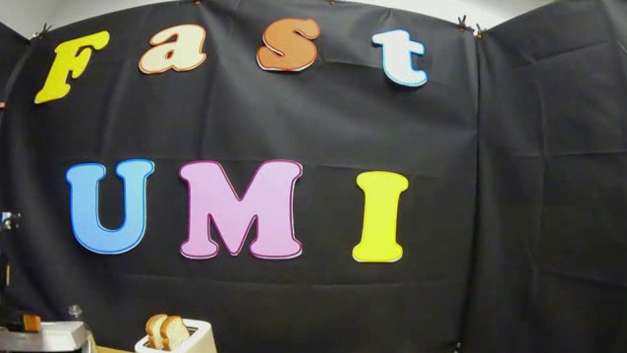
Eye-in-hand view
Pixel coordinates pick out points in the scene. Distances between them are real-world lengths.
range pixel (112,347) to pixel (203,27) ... 128.3 centimetres.
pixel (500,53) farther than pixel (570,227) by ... 34.8 centimetres.
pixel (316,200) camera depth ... 89.6 centimetres.
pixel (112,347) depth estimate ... 75.9 centimetres.
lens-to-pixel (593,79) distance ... 58.2 centimetres.
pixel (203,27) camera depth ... 98.9 centimetres.
